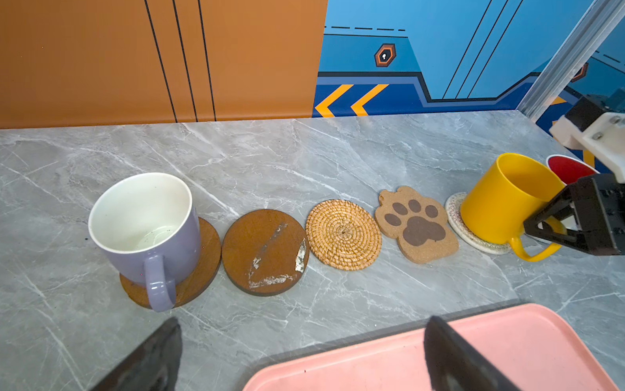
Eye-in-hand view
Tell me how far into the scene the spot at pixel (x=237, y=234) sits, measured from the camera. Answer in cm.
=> Approximately 33.8 cm
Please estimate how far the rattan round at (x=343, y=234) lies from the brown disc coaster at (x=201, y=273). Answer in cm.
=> Approximately 18.4 cm
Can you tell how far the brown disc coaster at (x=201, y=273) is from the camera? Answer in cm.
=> Approximately 30.2 cm
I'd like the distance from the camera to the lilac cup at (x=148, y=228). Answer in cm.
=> Approximately 30.5 cm
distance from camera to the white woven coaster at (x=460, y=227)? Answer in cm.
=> Approximately 40.3 cm
